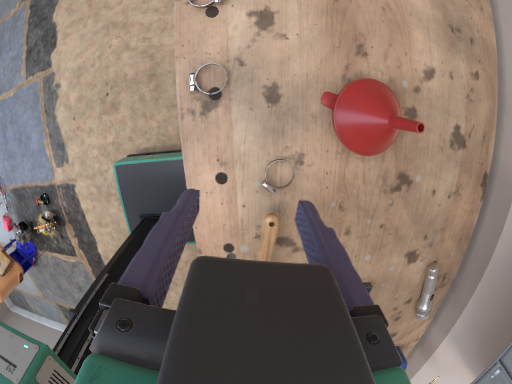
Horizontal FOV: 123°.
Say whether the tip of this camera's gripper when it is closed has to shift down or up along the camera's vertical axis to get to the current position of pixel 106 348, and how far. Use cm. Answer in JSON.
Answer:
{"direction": "down", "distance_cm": 2.8}

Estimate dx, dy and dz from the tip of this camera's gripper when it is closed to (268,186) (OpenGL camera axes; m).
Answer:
(0.023, 0.017, -0.167)

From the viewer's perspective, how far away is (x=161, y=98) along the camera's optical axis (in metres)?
1.10

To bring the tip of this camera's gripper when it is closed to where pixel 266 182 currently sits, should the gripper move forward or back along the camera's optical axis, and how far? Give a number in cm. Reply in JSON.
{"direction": "forward", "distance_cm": 16.6}

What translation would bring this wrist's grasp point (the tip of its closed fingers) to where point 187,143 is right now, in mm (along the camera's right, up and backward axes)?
(-91, 78, -154)

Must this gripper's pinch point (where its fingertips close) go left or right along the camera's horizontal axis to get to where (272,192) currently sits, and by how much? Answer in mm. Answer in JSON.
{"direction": "right", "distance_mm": 29}

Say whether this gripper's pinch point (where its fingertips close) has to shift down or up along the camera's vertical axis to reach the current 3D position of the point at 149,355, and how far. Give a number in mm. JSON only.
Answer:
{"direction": "down", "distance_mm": 28}

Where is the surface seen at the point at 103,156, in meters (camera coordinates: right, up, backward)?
(-0.892, 0.208, -1.195)

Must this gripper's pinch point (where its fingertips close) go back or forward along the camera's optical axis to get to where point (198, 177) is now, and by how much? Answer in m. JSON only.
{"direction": "forward", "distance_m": 0.173}

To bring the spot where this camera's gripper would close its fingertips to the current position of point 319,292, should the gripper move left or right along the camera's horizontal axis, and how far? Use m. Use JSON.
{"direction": "right", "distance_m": 0.017}

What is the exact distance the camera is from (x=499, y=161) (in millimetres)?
328

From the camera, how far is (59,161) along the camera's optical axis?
1.19 metres

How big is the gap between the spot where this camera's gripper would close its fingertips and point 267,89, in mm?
197

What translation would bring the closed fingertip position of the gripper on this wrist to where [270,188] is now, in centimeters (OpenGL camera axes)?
(2.6, 1.4, -16.8)

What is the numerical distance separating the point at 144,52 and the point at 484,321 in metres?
1.68

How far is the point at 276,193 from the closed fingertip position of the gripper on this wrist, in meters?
0.19

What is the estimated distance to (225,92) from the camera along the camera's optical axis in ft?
0.98

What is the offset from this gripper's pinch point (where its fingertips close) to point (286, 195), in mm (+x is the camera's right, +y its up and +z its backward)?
(51, 4, -186)
